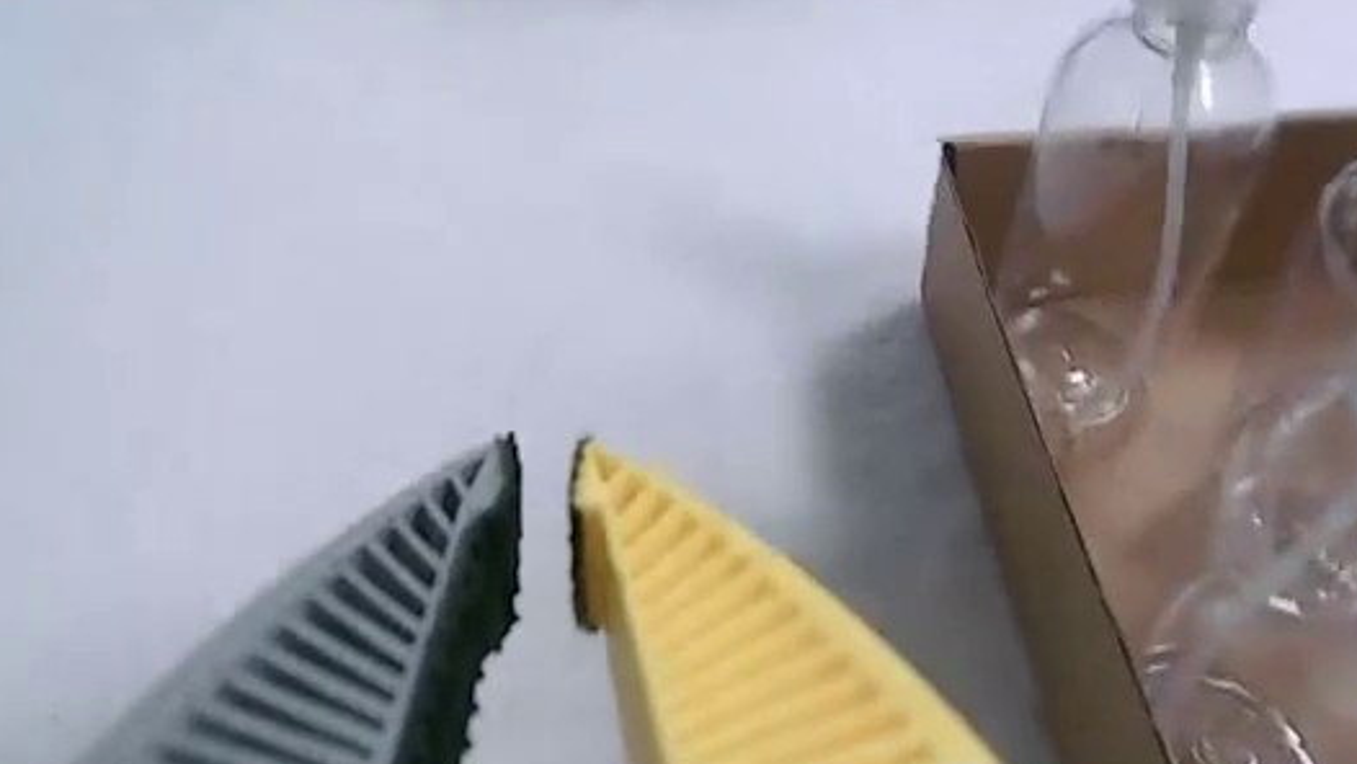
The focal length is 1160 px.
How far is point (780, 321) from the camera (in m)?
0.32
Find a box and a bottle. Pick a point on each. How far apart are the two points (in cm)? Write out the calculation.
Box: at (1089, 597), depth: about 21.0 cm
Bottle: at (1159, 114), depth: about 22.6 cm
Offset across the image: about 9.0 cm
Depth offset = 22.6 - 21.0 = 1.6 cm
Total distance = sqrt(offset across the image^2 + depth offset^2) = sqrt(9.0^2 + 1.6^2) = 9.1 cm
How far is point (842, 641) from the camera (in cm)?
9.7
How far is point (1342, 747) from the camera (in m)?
0.20
